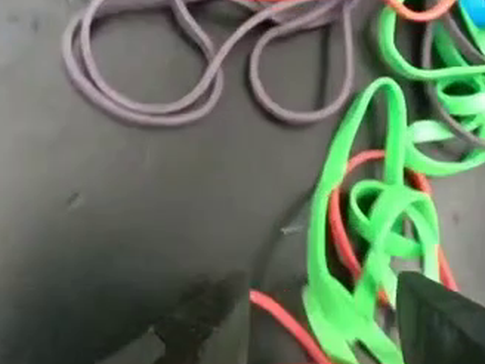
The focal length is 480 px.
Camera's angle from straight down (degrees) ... 23
